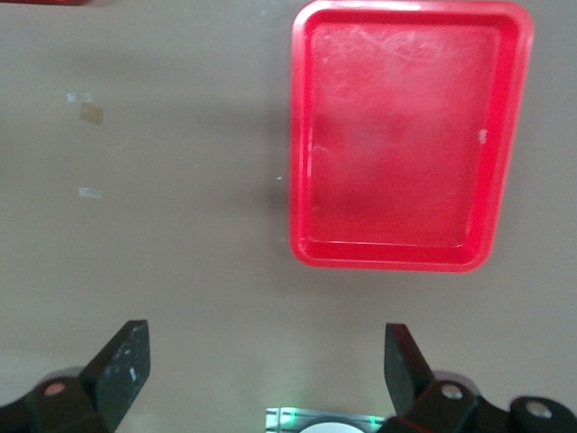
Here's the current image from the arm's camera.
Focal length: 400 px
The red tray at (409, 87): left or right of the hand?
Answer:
right
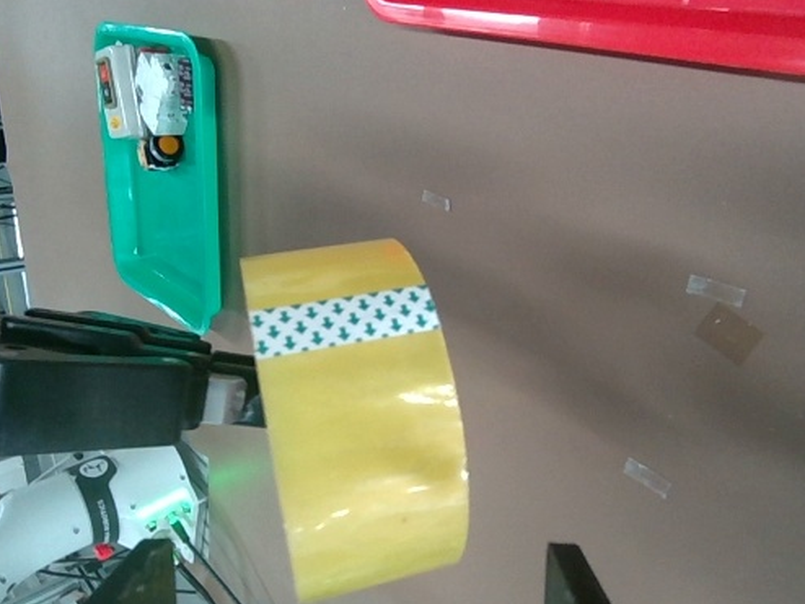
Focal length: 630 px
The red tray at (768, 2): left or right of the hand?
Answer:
right
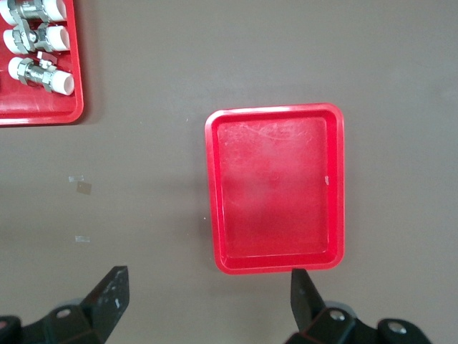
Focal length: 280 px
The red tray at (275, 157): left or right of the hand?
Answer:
right
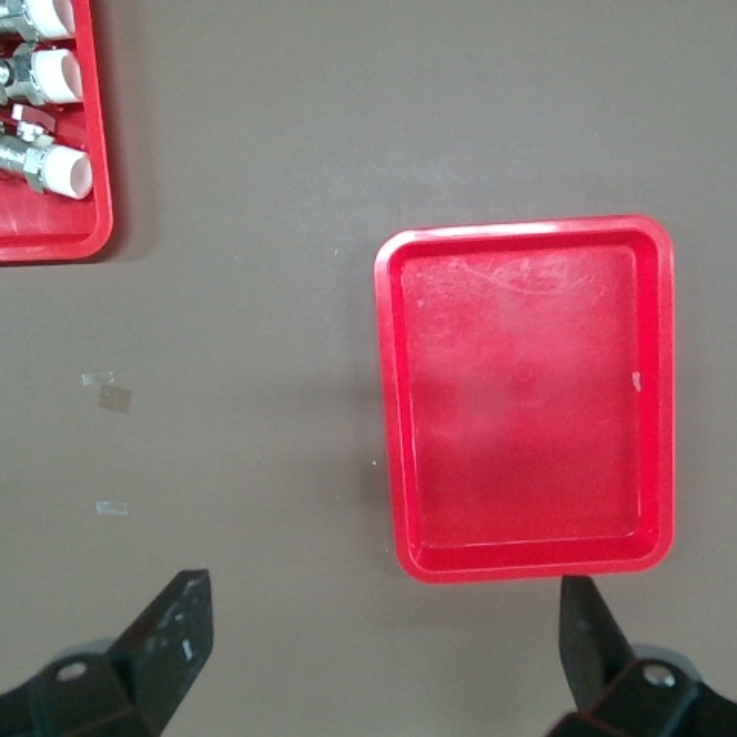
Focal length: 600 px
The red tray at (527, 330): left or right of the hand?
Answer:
right
